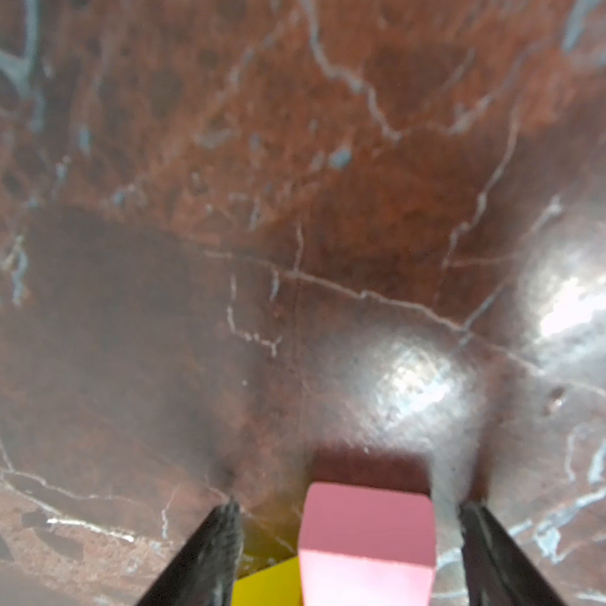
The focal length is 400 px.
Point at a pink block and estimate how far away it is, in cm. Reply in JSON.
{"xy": [366, 545], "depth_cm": 8.1}
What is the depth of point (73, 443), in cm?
10.6
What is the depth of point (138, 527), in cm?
12.4
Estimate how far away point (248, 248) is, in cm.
6.9
